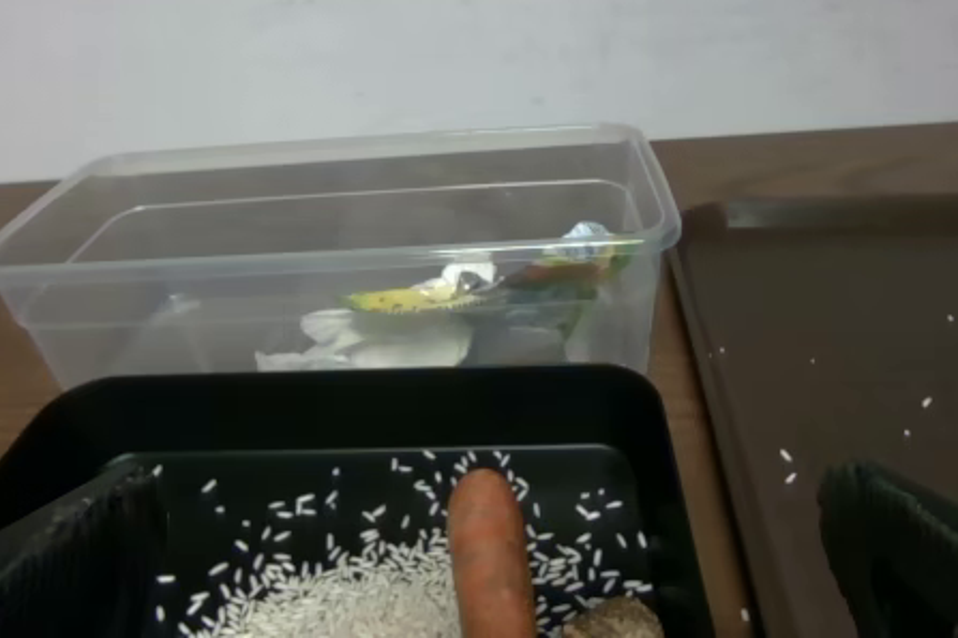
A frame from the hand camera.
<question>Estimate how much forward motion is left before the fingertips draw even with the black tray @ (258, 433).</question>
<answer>~182 mm</answer>
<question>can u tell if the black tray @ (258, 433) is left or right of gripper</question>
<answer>left</answer>
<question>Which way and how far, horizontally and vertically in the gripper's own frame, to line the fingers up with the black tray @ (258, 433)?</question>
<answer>109 mm to the left, 145 mm down</answer>
